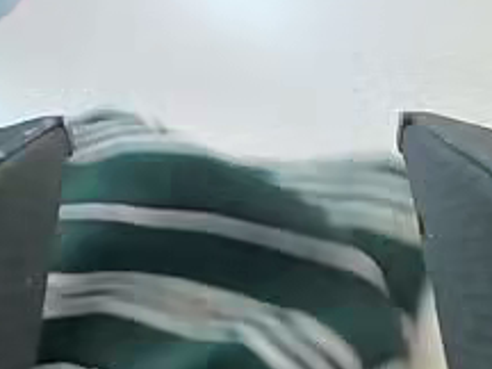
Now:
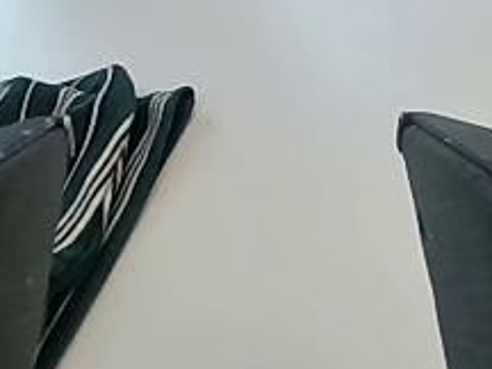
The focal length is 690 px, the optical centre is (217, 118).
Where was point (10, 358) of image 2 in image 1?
on the gripper
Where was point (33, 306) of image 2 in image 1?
on the gripper
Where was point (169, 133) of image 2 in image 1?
out of view
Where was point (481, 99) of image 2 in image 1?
[261, 126]
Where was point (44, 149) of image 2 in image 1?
on the gripper
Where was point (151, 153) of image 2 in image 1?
out of view
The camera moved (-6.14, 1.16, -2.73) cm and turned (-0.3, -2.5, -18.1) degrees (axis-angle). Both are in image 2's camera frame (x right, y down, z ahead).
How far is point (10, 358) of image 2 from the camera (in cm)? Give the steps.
Same point in image 1: it moves with the camera, so can't triangulate
Depth ≈ 8.0 cm
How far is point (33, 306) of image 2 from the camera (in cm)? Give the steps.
Same point in image 1: it moves with the camera, so can't triangulate
Depth ≈ 8.9 cm
